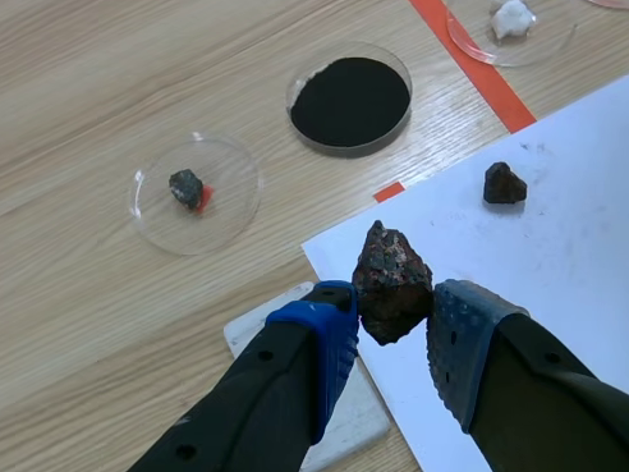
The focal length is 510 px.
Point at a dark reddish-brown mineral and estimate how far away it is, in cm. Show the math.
Location: (504, 188)
Opposite edges: (504, 164), (504, 204)
Apparent span = 204 - 164 = 40 px
Real span ≈ 2.3 cm
Depth = focal length × real span / apparent span = 510 × 2.3 / 40 = 29.3 cm
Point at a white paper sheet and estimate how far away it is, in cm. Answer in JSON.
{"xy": [625, 252], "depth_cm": 29.7}
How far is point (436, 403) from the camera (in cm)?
28.4
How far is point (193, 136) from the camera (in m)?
0.354
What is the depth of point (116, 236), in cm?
33.7
